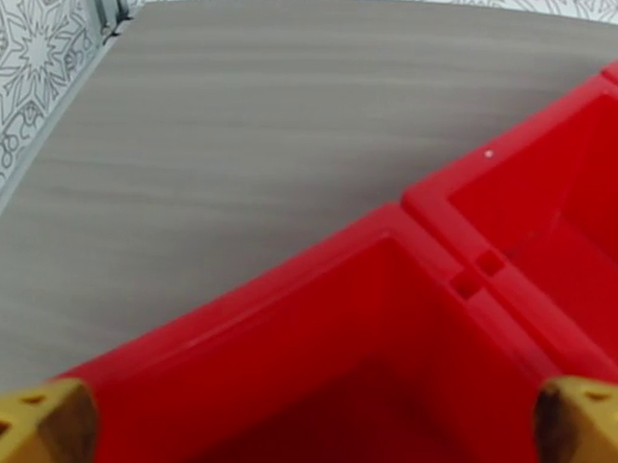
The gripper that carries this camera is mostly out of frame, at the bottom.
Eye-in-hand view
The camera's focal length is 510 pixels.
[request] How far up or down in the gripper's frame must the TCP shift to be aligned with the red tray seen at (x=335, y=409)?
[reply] Down: 7.4 centimeters.
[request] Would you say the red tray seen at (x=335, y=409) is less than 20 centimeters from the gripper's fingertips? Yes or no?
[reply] Yes.
